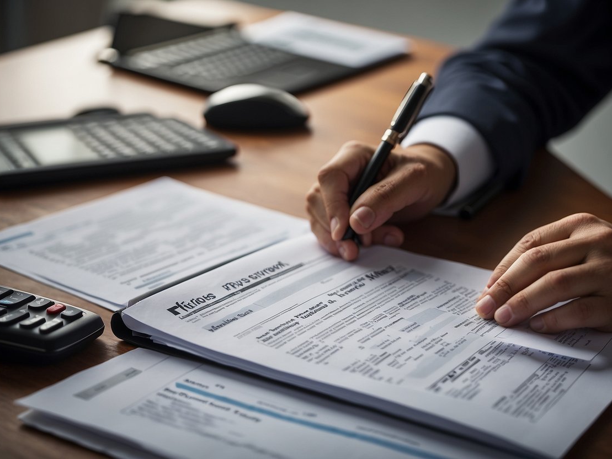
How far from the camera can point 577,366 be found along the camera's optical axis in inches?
19.5

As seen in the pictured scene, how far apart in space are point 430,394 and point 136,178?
536mm

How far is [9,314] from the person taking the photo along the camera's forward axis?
50 cm

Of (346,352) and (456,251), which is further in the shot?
(456,251)

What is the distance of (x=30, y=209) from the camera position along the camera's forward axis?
764mm

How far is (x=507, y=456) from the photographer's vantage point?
408 millimetres

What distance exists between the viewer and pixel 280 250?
66 centimetres

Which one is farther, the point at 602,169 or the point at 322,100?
the point at 602,169

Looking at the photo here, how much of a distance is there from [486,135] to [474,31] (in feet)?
5.25

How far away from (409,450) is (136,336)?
235 millimetres

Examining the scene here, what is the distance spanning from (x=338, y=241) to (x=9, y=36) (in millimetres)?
2012

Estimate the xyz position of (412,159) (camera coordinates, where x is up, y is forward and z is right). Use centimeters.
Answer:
(8, 75, 12)

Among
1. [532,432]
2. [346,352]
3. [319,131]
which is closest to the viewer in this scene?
[532,432]

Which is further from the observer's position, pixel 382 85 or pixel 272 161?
pixel 382 85

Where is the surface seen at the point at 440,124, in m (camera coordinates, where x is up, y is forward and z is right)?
(0.13, 0.87, 0.17)

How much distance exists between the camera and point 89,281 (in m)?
0.62

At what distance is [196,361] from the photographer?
0.50 meters

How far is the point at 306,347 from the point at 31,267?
297mm

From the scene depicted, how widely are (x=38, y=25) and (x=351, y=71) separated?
151 cm

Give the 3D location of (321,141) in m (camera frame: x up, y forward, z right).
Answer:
(0.13, 0.99, 0.02)

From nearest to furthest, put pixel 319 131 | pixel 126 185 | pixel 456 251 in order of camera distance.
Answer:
pixel 456 251
pixel 126 185
pixel 319 131

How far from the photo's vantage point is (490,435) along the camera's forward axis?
1.35 feet

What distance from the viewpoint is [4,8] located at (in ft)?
7.38
